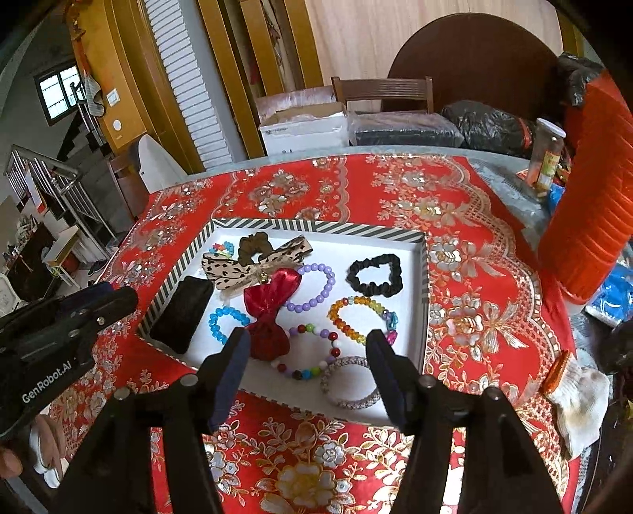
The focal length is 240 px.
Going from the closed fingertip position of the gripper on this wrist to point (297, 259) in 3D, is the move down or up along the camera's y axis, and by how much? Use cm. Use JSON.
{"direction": "up", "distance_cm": 5.1}

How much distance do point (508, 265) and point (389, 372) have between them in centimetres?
30.9

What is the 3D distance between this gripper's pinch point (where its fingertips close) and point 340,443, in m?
0.135

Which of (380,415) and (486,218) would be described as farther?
(486,218)

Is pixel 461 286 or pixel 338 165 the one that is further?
pixel 338 165

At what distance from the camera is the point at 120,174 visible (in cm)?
102.3

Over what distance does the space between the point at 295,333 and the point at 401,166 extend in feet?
1.374

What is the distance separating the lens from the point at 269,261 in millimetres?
313

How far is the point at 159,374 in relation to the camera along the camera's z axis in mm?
254

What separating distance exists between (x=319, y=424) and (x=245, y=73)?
1.304m

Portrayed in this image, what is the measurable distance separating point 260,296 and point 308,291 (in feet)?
0.192

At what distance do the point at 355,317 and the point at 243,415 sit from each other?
16.1cm

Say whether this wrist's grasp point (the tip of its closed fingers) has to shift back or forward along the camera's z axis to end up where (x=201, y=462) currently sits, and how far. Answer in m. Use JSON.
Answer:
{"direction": "back", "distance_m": 0.085}

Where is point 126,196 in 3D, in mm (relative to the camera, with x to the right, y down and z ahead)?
(-1059, -438, 1097)

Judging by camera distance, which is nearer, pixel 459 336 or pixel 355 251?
pixel 459 336

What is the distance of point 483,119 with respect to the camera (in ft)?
1.656

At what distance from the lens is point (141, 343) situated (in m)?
0.290

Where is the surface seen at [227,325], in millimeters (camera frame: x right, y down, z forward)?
(-96, 68, 284)

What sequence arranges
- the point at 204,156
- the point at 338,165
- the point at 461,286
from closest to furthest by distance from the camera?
1. the point at 461,286
2. the point at 338,165
3. the point at 204,156

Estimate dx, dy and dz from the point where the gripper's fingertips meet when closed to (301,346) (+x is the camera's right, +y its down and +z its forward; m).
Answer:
(-0.006, 0.044, 0.121)

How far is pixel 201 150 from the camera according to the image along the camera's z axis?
109.0 cm

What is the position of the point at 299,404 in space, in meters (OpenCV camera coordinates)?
(-0.006, 0.129, 0.209)

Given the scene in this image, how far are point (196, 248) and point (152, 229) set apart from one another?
0.256 m

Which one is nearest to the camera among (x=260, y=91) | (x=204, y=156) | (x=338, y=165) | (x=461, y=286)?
(x=461, y=286)

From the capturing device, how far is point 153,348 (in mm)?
281

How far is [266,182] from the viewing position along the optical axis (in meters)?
0.514

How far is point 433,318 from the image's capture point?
0.240m
